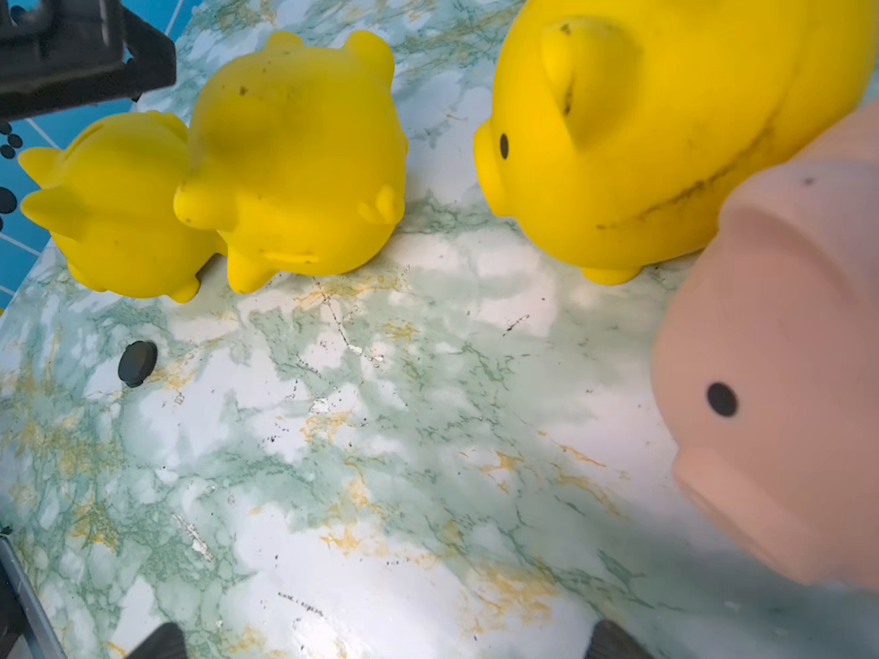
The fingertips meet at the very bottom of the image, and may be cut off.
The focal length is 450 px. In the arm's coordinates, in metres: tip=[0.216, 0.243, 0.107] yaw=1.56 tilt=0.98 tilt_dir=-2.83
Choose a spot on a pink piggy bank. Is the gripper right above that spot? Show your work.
Pink piggy bank: pixel (824, 348)
Where the gripper would land: (482, 637)
Error right in the image: about 0.089 m
Error up in the image: about 0.048 m
Image right, in the arm's axes = (cos(yaw), sin(yaw)) = (cos(1.56), sin(1.56)) = (0.011, 1.000)
Image up, in the arm's axes = (-sin(yaw), cos(yaw)) = (-1.000, 0.011)
Move = error right * image right + error up * image up = 0.089 * (0.011, 1.000) + 0.048 * (-1.000, 0.011) = (-0.047, 0.090) m
Target = tip + move = (0.216, 0.243) + (-0.047, 0.090) = (0.169, 0.333) m
Distance to move = sqrt((-0.047)^2 + 0.090^2) = 0.102 m
Lined up (within 0.02 m)? 0.102 >= 0.02, so no
